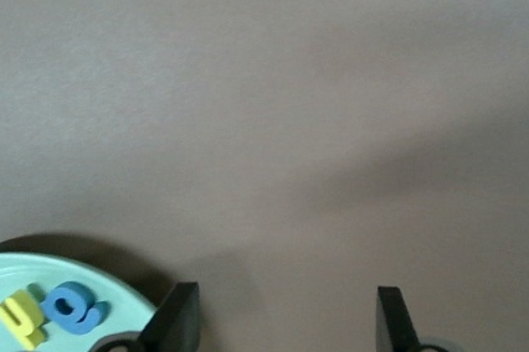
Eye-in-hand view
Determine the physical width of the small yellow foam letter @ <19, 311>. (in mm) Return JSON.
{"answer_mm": 22}
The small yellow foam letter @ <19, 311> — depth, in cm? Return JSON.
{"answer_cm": 27.2}
